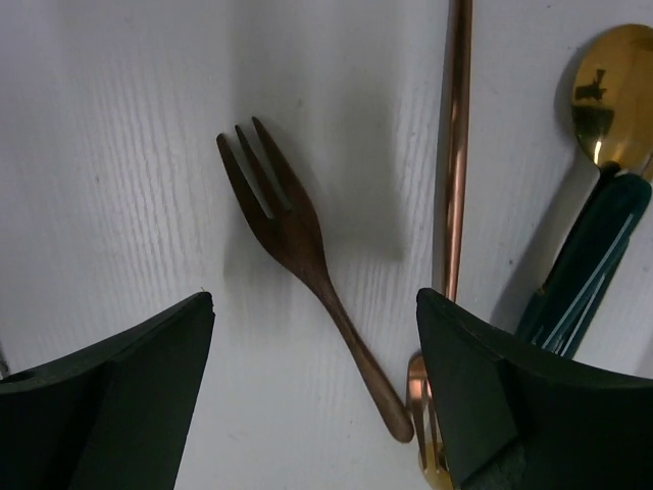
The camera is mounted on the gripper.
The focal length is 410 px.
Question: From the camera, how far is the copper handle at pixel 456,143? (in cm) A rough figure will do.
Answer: 14 cm

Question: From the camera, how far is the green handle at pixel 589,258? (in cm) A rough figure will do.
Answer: 15 cm

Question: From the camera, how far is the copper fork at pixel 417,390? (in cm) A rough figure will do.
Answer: 19 cm

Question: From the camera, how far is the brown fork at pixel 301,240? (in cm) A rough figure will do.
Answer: 15 cm

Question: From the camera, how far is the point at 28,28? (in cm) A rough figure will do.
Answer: 12 cm

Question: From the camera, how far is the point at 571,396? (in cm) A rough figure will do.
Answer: 5 cm

